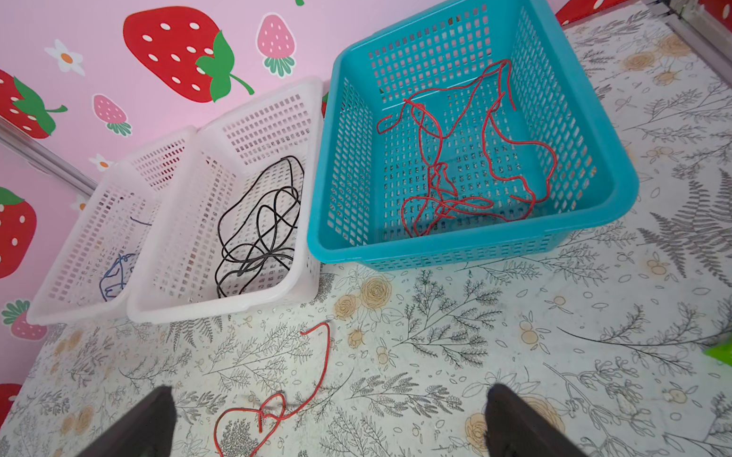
Straight-line distance, the surface at x=285, y=153 to the surface at x=643, y=330: 51.8 cm.
The straight-line distance between the surface at x=392, y=253 and the surface at x=678, y=159 is 29.7 cm.
The surface at x=145, y=48 and the surface at x=155, y=133 are 19.2 cm apart.
